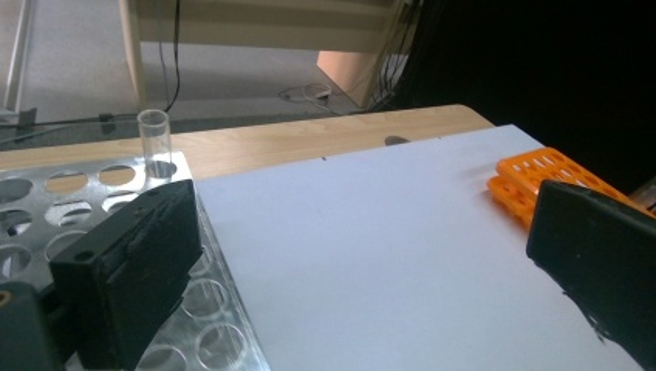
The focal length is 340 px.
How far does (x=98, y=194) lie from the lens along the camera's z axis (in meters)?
0.178

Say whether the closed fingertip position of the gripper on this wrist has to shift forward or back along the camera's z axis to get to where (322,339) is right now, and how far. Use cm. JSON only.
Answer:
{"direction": "forward", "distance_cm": 10.9}

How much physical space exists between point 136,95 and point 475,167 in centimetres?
151.4

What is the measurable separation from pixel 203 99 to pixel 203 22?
433 mm

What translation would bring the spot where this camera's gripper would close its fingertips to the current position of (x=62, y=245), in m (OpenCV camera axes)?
(-0.132, 0.021, 0.040)

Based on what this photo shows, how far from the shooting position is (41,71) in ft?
5.093

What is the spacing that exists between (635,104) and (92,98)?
1988mm

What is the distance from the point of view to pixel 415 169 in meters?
0.407

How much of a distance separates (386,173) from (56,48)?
211.7cm

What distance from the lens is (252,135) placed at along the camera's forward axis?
0.411 metres

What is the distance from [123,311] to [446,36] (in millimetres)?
1516

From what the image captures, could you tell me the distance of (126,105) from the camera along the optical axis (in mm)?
1507

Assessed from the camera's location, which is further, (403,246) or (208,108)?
(208,108)

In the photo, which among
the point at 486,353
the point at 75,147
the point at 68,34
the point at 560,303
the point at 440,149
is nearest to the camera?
the point at 486,353

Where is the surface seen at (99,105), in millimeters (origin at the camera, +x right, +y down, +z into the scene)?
(-996, -346, 1462)

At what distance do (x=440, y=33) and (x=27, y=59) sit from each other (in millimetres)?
1913

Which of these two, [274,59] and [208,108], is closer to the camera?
[208,108]

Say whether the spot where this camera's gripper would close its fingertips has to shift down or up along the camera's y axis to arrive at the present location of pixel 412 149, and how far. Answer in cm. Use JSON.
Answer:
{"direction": "up", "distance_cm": 5.3}

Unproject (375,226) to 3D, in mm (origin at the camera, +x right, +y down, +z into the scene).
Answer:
(46, 40, 316)

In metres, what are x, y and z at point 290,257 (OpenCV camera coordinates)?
(-0.029, 0.058, 0.265)

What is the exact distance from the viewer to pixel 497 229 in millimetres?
359

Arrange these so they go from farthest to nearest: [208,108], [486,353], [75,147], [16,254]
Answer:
[208,108], [75,147], [486,353], [16,254]

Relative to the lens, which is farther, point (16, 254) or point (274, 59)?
point (274, 59)

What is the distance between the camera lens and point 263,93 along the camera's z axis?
1868 mm

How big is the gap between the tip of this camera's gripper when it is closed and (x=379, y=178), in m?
0.268

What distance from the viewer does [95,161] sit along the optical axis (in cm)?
19.5

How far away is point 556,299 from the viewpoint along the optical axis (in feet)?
0.997
